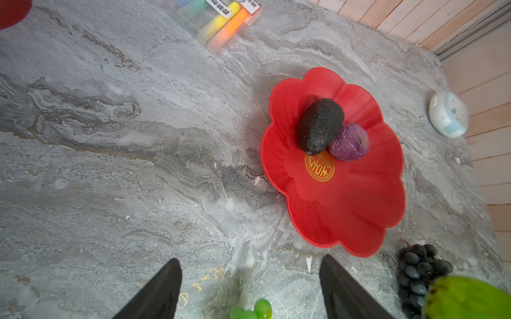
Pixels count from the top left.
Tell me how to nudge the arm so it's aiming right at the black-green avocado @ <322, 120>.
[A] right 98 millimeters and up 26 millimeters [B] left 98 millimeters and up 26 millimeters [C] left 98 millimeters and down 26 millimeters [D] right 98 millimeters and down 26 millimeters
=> A
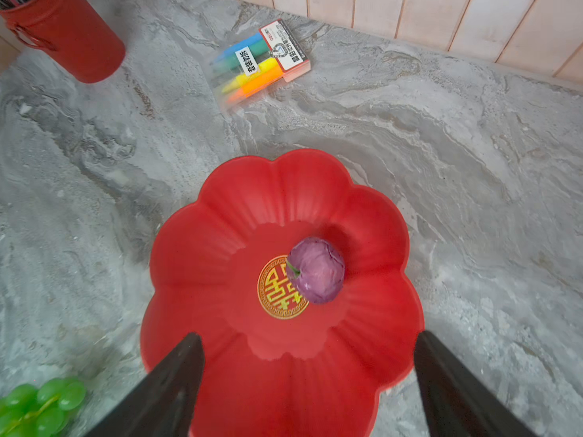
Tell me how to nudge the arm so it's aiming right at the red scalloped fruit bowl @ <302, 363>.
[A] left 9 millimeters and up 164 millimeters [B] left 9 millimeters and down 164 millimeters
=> B
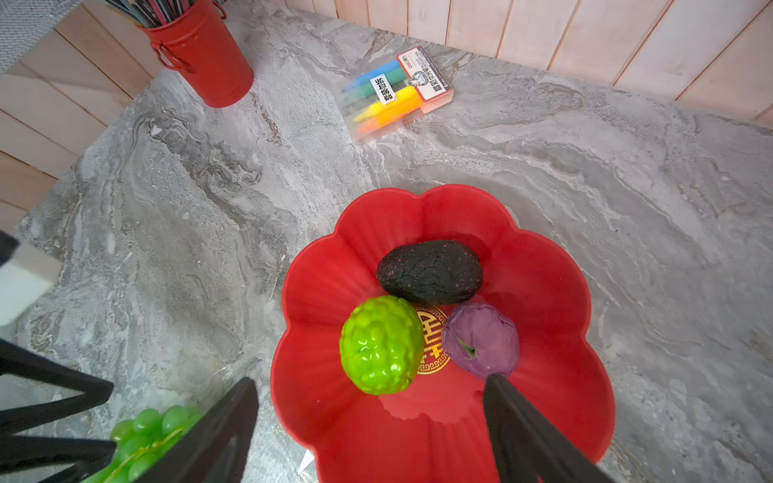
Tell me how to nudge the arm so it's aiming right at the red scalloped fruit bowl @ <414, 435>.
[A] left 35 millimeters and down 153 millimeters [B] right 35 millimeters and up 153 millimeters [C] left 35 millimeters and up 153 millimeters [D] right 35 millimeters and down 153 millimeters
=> D
